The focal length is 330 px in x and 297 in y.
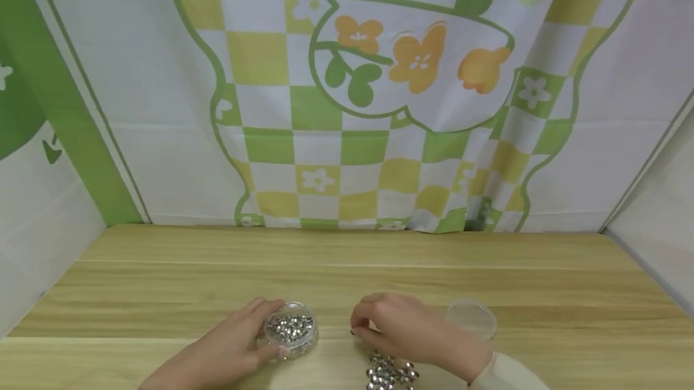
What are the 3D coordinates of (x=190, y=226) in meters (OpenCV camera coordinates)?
(-0.307, 0.067, 0.659)

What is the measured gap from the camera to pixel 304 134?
0.49 meters

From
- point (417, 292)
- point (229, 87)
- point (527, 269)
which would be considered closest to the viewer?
point (229, 87)

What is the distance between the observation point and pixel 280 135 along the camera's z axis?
488 mm

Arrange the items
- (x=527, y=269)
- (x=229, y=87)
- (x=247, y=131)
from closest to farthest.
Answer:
(x=229, y=87) < (x=247, y=131) < (x=527, y=269)

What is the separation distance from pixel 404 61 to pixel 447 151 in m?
0.18

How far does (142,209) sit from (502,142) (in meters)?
0.68

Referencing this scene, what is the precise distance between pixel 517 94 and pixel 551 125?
7.8 centimetres

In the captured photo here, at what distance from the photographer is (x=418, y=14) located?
15.28 inches

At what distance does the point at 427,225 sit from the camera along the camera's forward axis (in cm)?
66.2

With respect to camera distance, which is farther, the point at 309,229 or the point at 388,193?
the point at 309,229

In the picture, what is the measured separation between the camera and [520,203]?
0.61 m

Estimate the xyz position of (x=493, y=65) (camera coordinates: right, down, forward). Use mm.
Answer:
(195, -192, 423)

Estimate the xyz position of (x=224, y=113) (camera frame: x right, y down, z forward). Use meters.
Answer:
(-0.176, -0.130, 0.470)

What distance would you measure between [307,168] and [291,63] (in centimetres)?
17.7

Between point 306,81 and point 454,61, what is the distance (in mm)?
207

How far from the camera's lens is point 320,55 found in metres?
0.42

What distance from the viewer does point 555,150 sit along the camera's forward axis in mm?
540

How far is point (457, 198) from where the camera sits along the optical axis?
0.60 metres

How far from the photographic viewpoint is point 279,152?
0.51 meters

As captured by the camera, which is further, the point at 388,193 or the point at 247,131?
the point at 388,193

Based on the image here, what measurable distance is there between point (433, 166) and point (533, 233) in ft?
0.99
